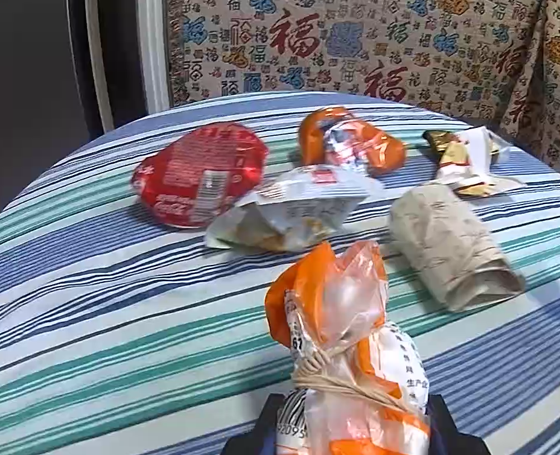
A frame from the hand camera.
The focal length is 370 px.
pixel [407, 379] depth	0.095 m
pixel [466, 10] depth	0.754 m
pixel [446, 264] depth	0.188 m
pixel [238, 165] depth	0.252 m
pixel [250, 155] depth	0.252 m
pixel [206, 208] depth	0.247 m
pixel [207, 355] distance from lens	0.177 m
